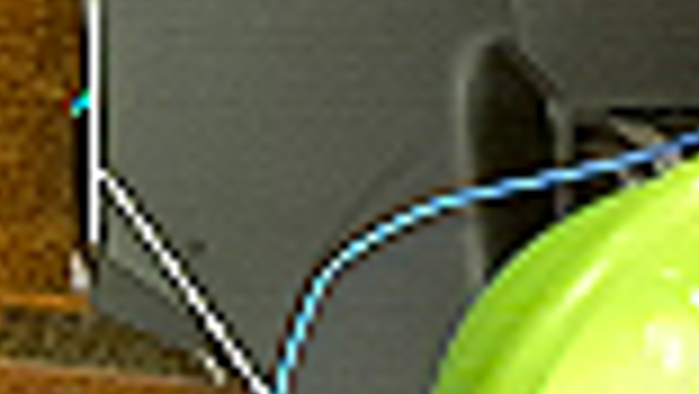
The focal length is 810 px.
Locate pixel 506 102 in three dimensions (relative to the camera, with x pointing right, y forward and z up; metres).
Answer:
(0.082, 0.442, 0.051)

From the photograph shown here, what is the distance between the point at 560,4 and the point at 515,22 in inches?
2.83

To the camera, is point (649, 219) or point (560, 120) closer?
point (649, 219)

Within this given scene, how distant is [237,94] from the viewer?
0.413m

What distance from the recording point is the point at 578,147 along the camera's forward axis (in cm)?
44.2

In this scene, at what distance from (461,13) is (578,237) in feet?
1.092

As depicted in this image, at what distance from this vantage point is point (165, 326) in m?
0.401

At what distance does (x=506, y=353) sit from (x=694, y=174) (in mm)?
38

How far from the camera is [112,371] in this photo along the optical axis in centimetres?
70.2

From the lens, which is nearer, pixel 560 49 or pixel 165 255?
pixel 165 255

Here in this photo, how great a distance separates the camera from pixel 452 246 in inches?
16.76

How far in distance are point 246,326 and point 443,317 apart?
10.0 centimetres

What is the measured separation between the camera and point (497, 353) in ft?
0.426

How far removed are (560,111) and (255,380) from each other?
0.700 feet

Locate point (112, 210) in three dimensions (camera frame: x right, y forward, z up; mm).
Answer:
(-118, 397, -7)

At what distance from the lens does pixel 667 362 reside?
15.4cm

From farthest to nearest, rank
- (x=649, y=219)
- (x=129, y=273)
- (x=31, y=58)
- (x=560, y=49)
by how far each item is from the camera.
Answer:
(x=31, y=58) > (x=560, y=49) > (x=129, y=273) > (x=649, y=219)

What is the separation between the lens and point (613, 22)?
516 millimetres

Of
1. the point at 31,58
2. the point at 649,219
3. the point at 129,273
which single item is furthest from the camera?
the point at 31,58

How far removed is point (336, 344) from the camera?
1.346 feet

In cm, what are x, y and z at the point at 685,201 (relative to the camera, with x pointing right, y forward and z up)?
(4.7, 12.1, 0.0)

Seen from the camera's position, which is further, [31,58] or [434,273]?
[31,58]

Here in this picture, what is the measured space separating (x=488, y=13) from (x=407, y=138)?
0.280 ft
